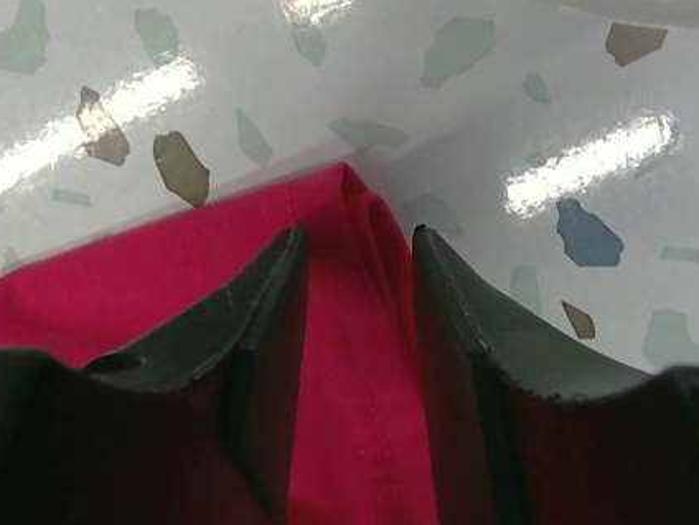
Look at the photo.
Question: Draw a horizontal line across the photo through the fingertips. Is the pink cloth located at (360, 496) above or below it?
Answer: below

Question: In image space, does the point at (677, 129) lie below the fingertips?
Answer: no

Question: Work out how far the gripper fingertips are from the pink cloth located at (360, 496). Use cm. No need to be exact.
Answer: 8 cm

